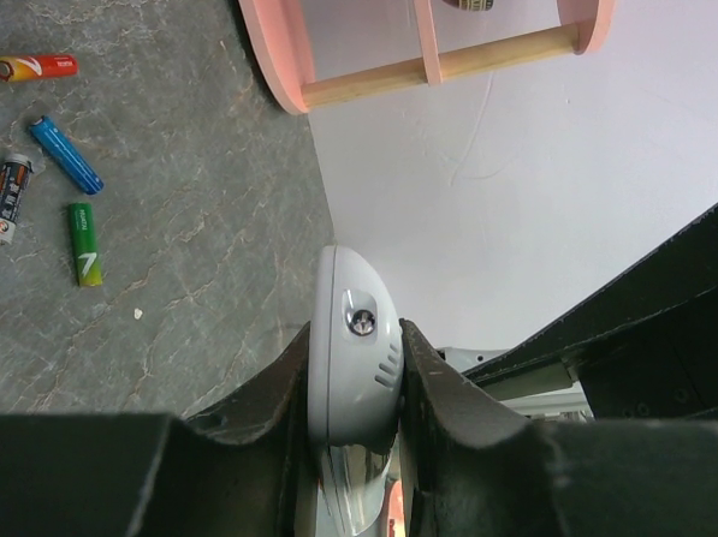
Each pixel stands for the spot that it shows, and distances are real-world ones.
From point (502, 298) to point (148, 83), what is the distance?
63.0cm

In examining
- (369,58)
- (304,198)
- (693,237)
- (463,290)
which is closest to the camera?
(693,237)

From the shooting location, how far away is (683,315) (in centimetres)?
14.3

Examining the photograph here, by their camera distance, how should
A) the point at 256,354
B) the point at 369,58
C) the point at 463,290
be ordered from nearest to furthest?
the point at 256,354 → the point at 369,58 → the point at 463,290

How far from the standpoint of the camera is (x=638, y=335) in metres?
0.152

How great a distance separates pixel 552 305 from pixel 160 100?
671 mm

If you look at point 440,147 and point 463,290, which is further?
point 463,290

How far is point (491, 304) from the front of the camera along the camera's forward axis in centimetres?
79.8

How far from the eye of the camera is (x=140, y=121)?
1.019 ft

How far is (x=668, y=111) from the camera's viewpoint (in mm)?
642

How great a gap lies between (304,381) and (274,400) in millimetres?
13

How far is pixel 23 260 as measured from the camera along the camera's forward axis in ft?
0.705

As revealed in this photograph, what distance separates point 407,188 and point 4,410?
61.3 centimetres

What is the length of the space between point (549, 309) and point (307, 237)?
0.442 meters

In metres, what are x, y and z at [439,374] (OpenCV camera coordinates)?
(0.017, 0.023, 0.101)

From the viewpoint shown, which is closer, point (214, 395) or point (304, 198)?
point (214, 395)

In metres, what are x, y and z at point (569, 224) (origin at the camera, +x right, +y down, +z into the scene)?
(0.327, -0.069, 0.725)

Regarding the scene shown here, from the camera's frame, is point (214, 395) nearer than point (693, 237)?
No

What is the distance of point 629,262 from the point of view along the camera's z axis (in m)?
0.736

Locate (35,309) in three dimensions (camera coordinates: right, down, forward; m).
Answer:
(-0.149, 0.019, 0.217)

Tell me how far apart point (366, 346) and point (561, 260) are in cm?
73.5

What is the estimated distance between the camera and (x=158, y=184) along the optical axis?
320 millimetres

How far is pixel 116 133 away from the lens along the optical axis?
0.287 m
